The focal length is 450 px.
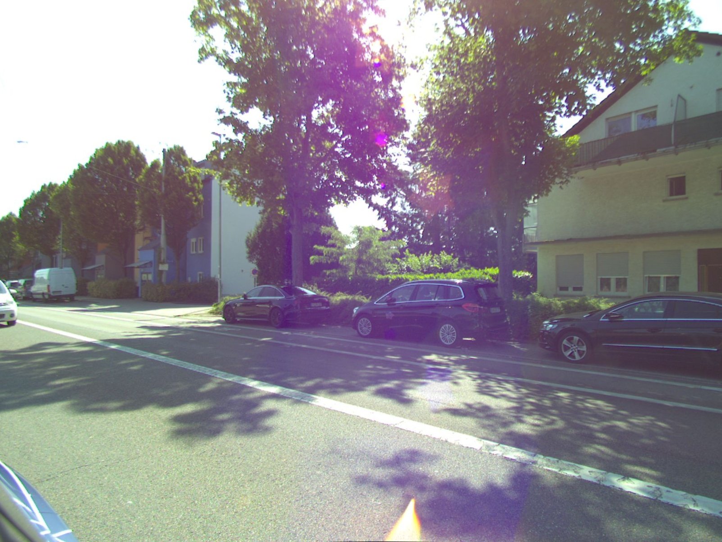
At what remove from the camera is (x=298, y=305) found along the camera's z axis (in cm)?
1495

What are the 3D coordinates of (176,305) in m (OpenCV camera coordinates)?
(-12.74, 2.28, 31.85)

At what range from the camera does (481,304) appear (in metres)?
10.5

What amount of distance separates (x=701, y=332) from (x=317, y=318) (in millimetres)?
10824

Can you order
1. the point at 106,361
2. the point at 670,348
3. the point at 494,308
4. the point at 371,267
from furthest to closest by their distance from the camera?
the point at 371,267 > the point at 494,308 > the point at 106,361 > the point at 670,348

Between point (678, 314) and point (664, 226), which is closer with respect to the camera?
point (678, 314)

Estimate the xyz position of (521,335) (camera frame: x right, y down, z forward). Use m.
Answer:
(4.26, 1.65, 11.72)

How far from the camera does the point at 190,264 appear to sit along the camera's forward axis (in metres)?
37.5

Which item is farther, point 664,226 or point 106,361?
point 664,226

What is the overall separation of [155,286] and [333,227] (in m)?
14.8

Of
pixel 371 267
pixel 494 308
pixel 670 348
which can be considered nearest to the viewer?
pixel 670 348

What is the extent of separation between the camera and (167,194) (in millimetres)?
32016

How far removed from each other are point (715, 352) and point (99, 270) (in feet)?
161

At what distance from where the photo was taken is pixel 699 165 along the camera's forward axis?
50.6 feet

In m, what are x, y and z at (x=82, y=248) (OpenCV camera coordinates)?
(-29.02, -2.30, 48.60)

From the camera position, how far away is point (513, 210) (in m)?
12.7

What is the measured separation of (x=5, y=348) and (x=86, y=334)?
2756mm

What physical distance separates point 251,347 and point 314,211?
473 inches

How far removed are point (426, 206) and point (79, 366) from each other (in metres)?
29.8

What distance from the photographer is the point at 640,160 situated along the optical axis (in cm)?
1600

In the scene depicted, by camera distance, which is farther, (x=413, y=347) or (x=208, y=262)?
(x=208, y=262)

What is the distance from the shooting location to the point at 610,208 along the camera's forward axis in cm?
1783

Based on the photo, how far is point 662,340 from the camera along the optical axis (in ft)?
24.9
